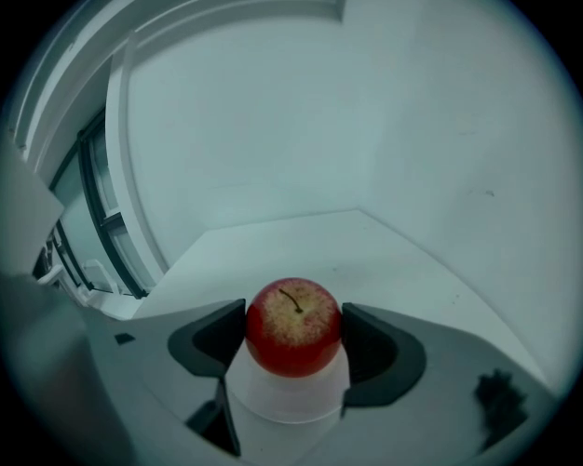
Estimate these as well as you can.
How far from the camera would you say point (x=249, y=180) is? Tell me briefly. It's 0.468 m away.
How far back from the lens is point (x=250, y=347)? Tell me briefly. About 0.072 m from the camera.
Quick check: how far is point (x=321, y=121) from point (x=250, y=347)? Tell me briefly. Just about 0.578 m.
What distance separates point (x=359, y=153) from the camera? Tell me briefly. The camera is 0.456 m from point (x=359, y=153).
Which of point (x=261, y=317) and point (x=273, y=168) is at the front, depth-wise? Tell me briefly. Point (x=261, y=317) is in front.
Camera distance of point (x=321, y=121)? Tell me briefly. It's roughly 0.402 m from the lens.
